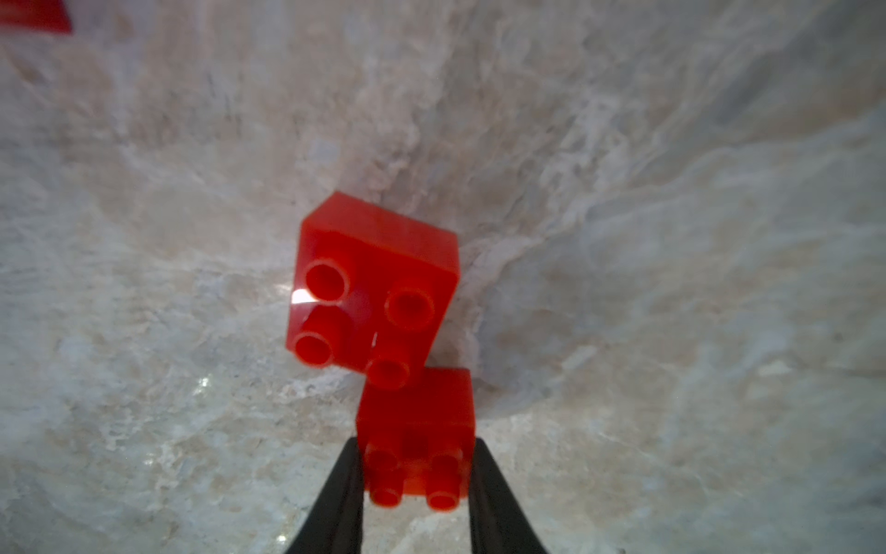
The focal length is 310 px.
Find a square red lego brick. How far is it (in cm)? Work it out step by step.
Location: (404, 439)
Edge pixels: (357, 439), (474, 439)
Size in pixels = 474 - 357 = 117 px
Physical size ≈ 3.0 cm
Distance from the camera = focal length × physical size / size in pixels = 310 × 3.0 / 117 = 7.9 cm
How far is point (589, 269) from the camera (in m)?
0.078
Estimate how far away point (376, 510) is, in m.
0.136
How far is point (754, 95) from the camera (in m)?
0.060
